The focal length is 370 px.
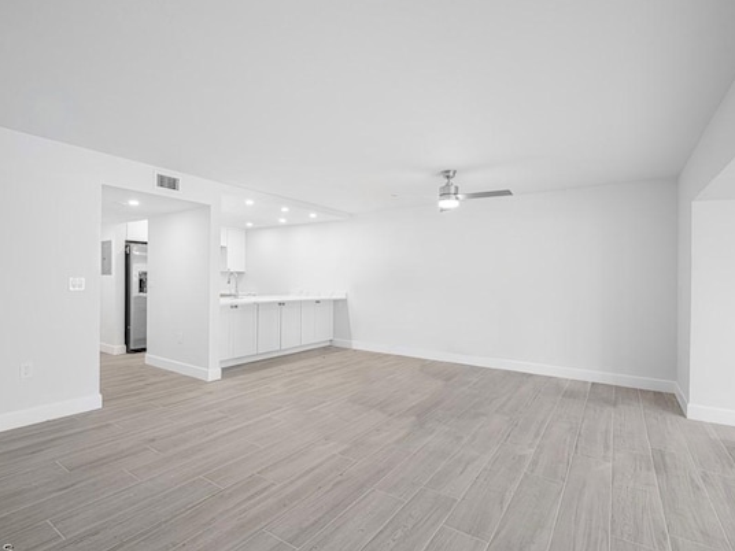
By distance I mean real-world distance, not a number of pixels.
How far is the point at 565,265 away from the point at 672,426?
2256 mm

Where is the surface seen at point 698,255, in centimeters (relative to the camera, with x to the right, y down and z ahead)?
(317, -19, 368)

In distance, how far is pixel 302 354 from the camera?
6.47 metres

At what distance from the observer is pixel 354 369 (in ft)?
17.8

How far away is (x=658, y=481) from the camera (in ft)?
8.24

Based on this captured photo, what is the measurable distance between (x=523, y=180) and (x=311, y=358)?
4.07 m

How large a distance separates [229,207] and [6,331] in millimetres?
3210

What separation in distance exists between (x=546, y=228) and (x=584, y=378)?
2.07 metres

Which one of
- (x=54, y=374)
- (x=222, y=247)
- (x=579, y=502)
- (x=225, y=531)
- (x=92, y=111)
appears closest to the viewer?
(x=225, y=531)

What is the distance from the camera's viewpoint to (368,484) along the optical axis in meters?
2.38

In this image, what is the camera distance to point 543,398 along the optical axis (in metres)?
4.24

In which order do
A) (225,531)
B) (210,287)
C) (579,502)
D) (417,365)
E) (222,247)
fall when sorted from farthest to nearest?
(222,247), (417,365), (210,287), (579,502), (225,531)

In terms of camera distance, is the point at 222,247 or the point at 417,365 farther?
the point at 222,247

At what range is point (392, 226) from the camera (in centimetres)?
658

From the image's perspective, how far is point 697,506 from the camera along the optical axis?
2241 mm

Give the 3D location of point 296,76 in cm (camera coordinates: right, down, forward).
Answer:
(-44, -122, 228)

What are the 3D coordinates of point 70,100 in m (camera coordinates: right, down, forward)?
(-2.10, -1.23, 2.59)

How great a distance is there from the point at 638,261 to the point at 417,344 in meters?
3.25

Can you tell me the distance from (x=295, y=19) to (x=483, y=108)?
1.50 m

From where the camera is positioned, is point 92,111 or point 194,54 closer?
point 194,54

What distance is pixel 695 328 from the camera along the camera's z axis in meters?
3.69

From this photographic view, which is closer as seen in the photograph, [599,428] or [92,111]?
[92,111]

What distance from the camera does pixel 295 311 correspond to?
6.38 m
